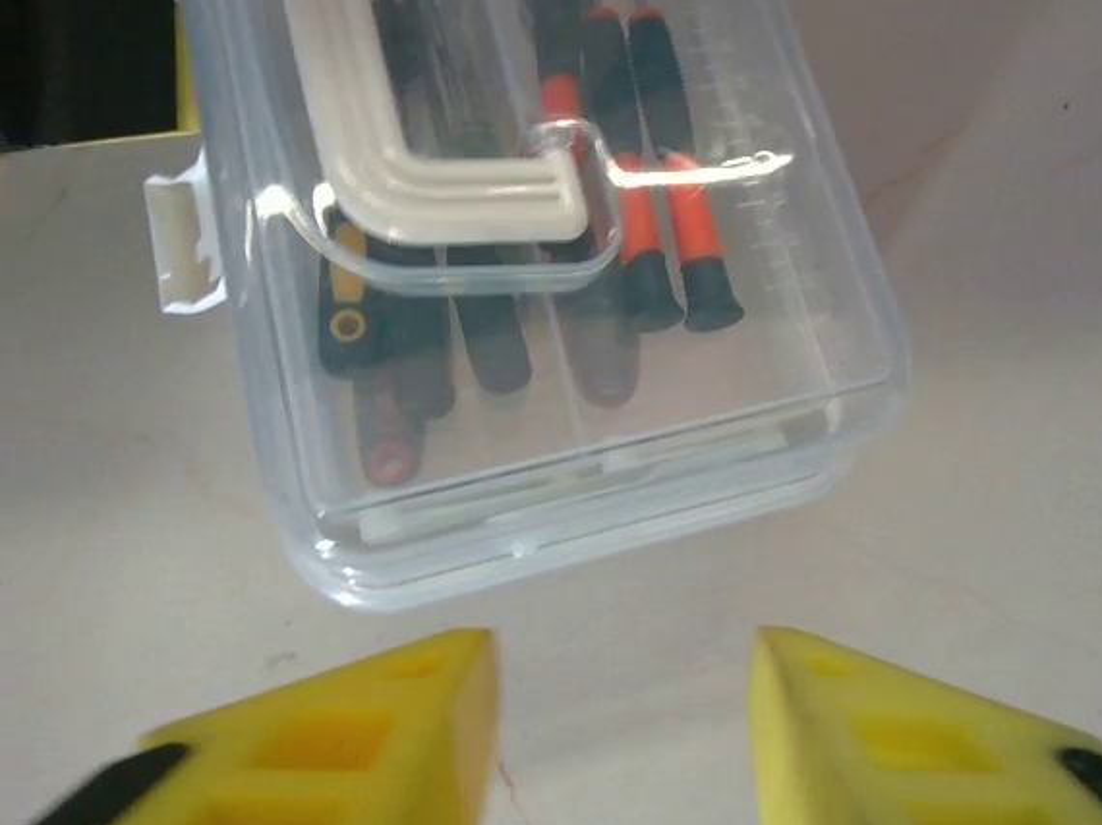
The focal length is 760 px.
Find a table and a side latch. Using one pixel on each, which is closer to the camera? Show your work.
Table: at (1083, 439), depth: about 30.8 cm
Side latch: at (184, 248), depth: about 24.8 cm
Compare the depths: 24.8 < 30.8
Answer: side latch
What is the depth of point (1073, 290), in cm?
32.5
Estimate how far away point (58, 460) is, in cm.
25.1
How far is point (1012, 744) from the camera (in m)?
0.07
